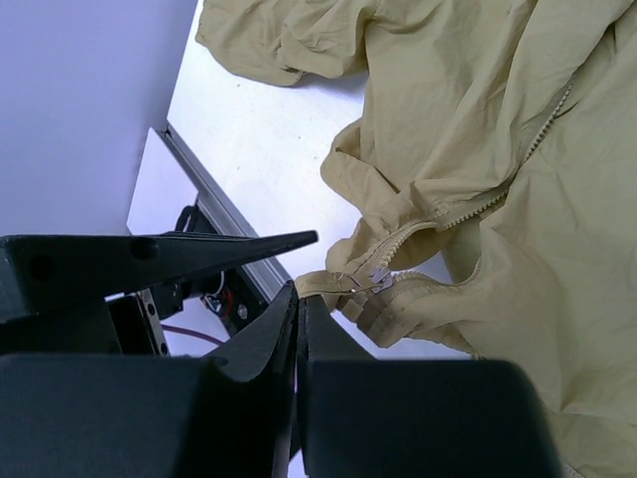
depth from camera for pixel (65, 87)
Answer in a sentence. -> The depth of pixel (65, 87) is 0.561 m.
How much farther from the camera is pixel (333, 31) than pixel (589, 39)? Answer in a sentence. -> Relative to the camera, pixel (333, 31) is deeper than pixel (589, 39) by 0.087 m.
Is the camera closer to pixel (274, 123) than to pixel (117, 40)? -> yes
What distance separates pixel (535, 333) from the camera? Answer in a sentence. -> Pixel (535, 333) has a depth from the camera of 0.222 m.
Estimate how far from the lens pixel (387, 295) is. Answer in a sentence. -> Pixel (387, 295) is at a depth of 0.186 m.
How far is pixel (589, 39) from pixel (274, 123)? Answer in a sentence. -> The segment joining pixel (589, 39) and pixel (274, 123) has a length of 0.318 m.
